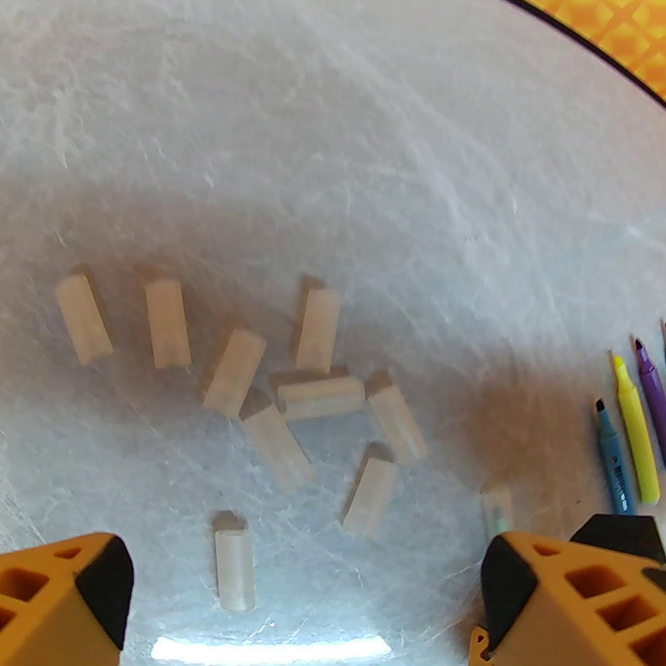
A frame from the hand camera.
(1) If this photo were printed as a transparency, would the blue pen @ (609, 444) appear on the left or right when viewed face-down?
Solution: left
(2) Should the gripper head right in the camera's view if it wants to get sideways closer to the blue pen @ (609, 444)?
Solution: yes
